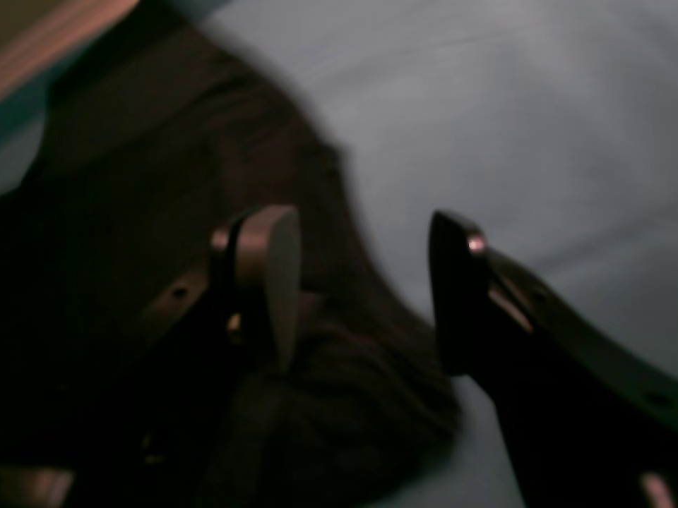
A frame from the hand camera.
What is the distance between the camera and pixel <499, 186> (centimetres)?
It's about 22.7 centimetres away.
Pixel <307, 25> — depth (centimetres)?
33.8 centimetres, roughly.
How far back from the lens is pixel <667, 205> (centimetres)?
Around 19.4 centimetres.
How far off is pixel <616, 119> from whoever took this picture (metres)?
Somewhere near 0.221 metres.
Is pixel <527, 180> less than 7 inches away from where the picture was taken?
No
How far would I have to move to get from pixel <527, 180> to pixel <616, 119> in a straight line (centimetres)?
The distance is about 6.5 centimetres.
